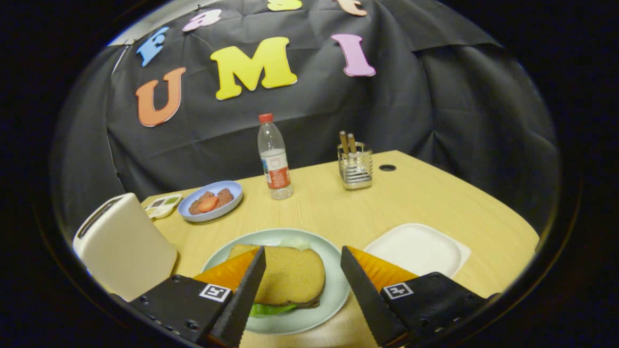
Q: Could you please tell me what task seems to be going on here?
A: The gripper appears to be handling or preparing a sandwich on a plate.
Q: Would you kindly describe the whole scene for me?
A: A two-fingered gripper is reaching over a light wooden table set with food, dishes and other tabletop items. Behind the table hangs a dark cloth decorated with colourful letters.
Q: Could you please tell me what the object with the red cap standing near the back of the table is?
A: It is a clear plastic bottle with a red and white label.
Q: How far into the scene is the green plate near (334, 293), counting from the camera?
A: 14.4 cm.
